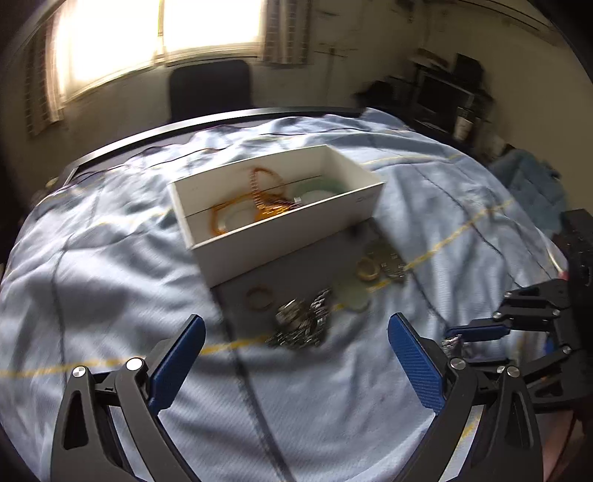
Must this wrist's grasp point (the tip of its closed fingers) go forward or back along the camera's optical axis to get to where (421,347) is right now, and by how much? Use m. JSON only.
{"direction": "back", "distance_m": 0.052}

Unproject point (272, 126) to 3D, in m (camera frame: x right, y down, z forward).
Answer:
(-0.050, -0.248, 0.401)

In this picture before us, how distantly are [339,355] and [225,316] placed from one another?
0.271ft

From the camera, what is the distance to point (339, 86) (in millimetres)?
1172

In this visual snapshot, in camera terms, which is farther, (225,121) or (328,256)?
(225,121)

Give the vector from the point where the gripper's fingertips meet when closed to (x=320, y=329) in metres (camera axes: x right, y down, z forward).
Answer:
(0.016, 0.018, 0.020)

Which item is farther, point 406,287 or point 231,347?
point 406,287

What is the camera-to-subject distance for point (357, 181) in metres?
0.234

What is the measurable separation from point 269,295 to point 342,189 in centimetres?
15.7

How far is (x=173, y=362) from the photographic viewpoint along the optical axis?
0.237 feet

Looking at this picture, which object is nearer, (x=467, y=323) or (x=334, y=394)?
(x=334, y=394)

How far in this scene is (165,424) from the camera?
9.4 cm

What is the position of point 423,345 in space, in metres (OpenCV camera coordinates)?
(0.053, 0.039, 0.080)

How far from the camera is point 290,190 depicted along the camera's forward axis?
0.251m

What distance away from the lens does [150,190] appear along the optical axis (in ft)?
0.762

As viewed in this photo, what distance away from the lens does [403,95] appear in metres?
1.246

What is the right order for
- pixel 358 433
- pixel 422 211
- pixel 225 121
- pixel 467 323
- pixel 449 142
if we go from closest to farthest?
pixel 358 433
pixel 467 323
pixel 422 211
pixel 225 121
pixel 449 142

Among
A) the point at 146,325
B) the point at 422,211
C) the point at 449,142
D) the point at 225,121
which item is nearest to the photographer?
the point at 146,325

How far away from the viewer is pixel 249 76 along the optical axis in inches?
34.76

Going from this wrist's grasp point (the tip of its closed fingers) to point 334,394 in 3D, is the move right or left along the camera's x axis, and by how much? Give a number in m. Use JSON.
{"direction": "right", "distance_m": 0.024}

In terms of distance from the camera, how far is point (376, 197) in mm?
213

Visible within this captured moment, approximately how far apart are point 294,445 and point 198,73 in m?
1.273

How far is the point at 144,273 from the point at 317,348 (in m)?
0.153

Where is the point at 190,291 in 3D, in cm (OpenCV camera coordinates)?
(-8.3, 3.0, 16.0)

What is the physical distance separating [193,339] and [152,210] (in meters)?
0.188

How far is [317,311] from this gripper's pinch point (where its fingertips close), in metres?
0.030

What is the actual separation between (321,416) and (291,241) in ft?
0.432
